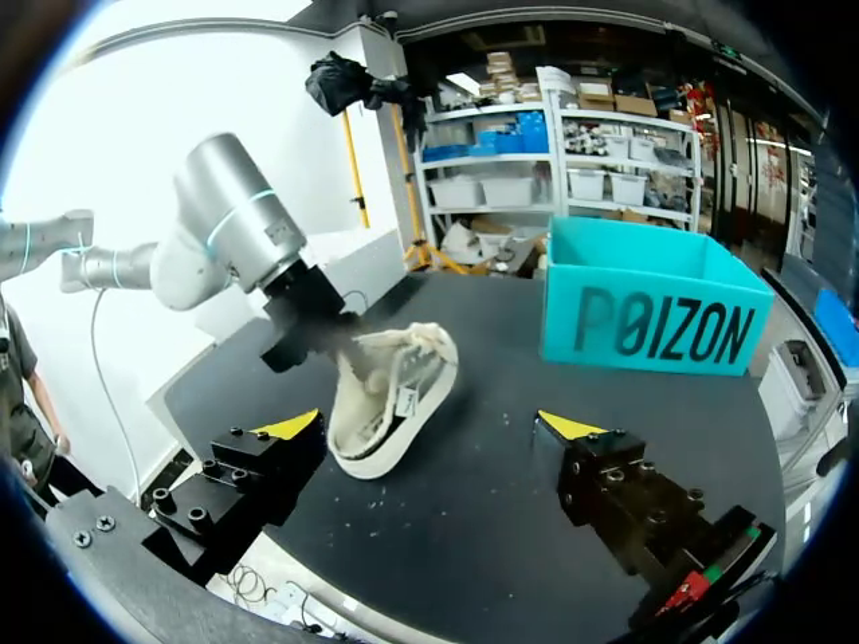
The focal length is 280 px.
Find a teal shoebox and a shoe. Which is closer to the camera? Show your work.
Teal shoebox: at (642, 295), depth ≈ 28.9 cm
Shoe: at (416, 392), depth ≈ 31.9 cm
Comparison: 28.9 < 31.9
Closer to the camera: teal shoebox
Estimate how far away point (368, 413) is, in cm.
32.4
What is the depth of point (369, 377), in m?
0.330
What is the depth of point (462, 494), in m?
0.254
